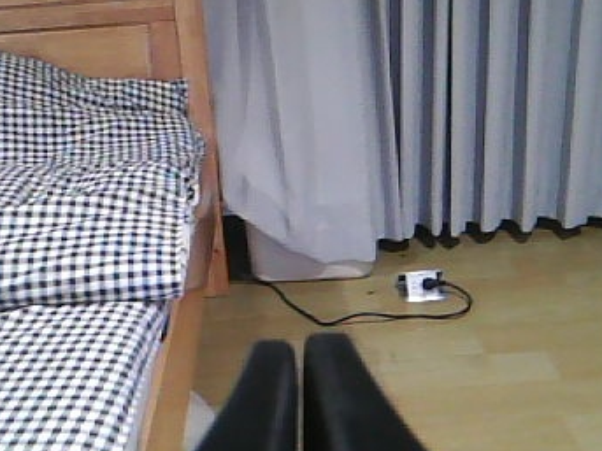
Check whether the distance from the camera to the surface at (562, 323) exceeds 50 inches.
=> Yes
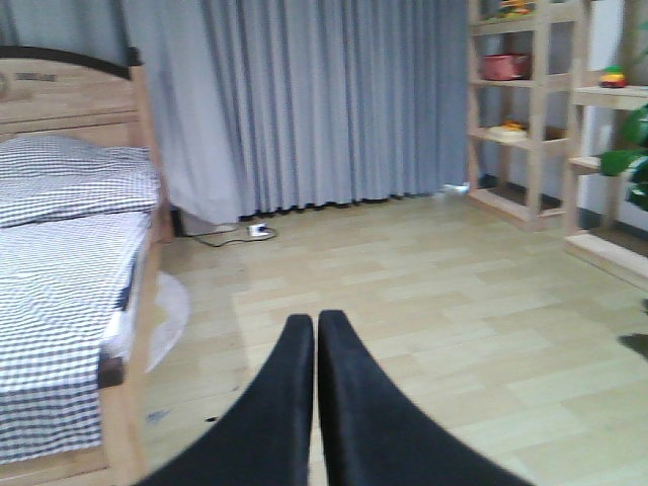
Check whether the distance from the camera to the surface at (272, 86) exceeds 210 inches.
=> No
